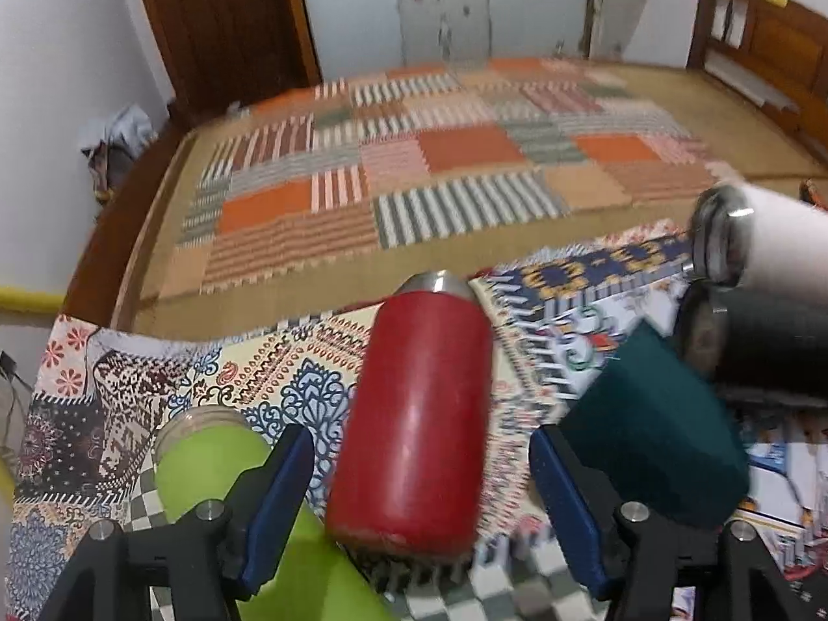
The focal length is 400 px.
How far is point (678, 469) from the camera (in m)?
0.11
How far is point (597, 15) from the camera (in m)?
1.42
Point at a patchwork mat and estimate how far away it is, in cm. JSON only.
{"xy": [421, 170], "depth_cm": 66.2}
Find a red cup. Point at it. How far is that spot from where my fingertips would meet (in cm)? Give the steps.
Where the fingertips would meet: pixel (420, 432), depth ≈ 13.1 cm
Red cup: pixel (414, 424), depth ≈ 14.0 cm
Forward = object depth - fingertip depth = 14.0 - 13.1 = 0.9 cm
Right of the fingertips ≈ -0.2 cm
Down from the fingertips ≈ -0.1 cm
Distance = sqrt(forward^2 + right^2 + down^2) = sqrt(0.9^2 + (-0.2)^2 + (-0.1)^2) = 0.9 cm
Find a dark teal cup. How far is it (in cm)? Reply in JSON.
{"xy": [655, 430], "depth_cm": 11.8}
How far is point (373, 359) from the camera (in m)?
0.16
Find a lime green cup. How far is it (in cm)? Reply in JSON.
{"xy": [317, 612], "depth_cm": 10.1}
